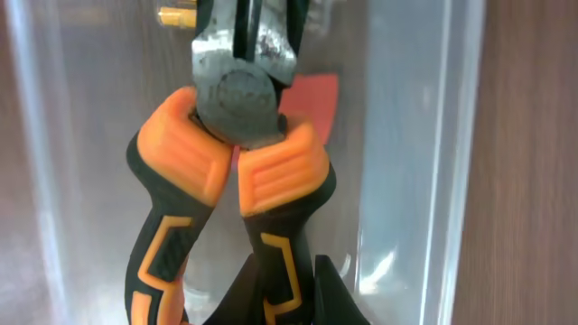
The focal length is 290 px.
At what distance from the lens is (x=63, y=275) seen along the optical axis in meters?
0.22

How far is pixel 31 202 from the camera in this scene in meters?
0.21

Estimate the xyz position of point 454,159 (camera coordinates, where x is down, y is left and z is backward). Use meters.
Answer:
(-0.002, -0.144, -0.249)

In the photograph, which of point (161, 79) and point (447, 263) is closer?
point (161, 79)

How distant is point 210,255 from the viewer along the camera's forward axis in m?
0.23

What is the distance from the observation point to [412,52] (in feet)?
0.76

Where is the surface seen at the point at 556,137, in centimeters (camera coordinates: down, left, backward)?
(-2.1, -24.1, -25.9)

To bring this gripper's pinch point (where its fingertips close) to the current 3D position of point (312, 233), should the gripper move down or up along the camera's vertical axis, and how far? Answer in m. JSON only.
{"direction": "down", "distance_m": 0.024}

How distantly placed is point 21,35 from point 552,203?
1.466ft

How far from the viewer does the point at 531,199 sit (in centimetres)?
26.5

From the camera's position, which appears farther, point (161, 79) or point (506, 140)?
point (506, 140)

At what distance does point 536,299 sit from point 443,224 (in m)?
0.13

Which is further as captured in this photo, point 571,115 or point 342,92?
point 571,115

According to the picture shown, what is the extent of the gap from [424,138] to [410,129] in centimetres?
1.5

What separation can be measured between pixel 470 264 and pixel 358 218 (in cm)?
11.9

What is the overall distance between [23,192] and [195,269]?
13.5cm

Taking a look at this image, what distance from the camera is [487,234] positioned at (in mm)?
264

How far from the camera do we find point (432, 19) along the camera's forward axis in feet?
0.75

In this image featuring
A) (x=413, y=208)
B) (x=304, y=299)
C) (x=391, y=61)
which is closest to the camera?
(x=304, y=299)

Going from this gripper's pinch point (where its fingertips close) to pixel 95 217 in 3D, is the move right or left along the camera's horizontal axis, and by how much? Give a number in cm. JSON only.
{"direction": "left", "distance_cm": 14.2}

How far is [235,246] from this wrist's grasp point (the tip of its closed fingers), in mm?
149

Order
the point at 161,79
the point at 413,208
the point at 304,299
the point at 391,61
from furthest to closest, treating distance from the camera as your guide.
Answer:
the point at 413,208 > the point at 391,61 > the point at 161,79 > the point at 304,299

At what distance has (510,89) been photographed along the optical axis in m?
0.25

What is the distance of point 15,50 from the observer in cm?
19.5

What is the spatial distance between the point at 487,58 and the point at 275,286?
266 mm

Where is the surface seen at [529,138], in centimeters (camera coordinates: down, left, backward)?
(-2.0, -21.5, -25.6)

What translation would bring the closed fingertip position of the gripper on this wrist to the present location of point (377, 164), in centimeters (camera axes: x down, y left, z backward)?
(-3.2, -7.5, -14.5)
